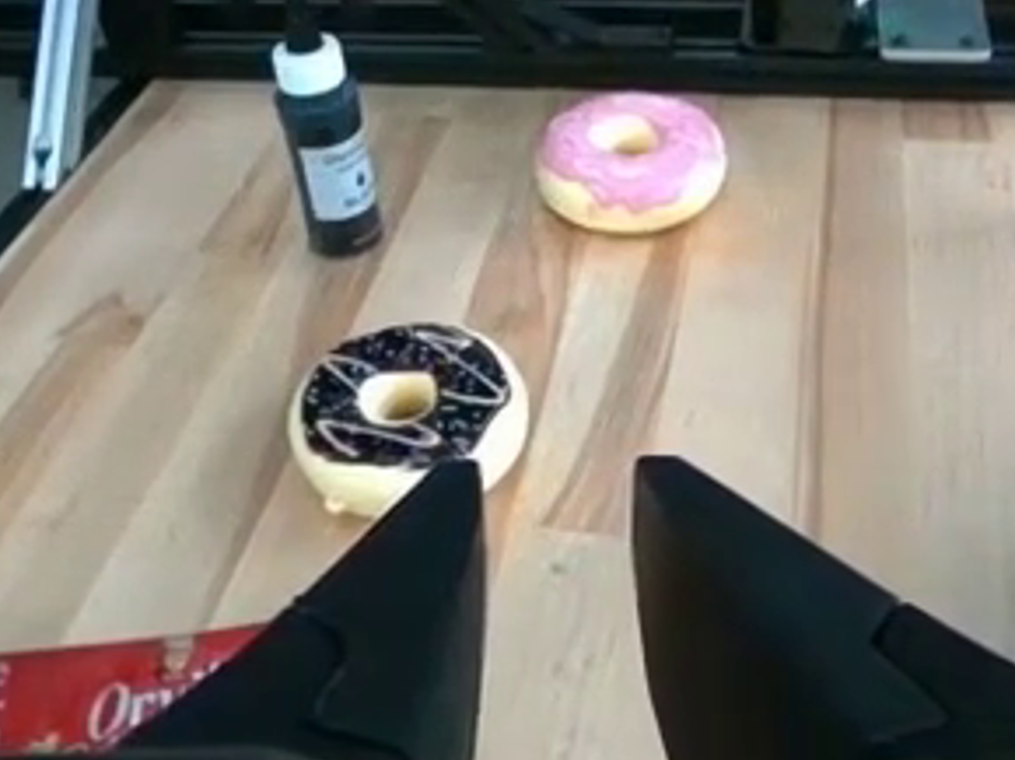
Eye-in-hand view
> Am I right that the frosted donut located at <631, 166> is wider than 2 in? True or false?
true
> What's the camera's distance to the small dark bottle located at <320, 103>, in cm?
45.3 cm or so.
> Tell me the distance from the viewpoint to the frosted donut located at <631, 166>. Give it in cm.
Around 48.9 cm.
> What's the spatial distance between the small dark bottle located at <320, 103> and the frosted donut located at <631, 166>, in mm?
The distance is about 135 mm.
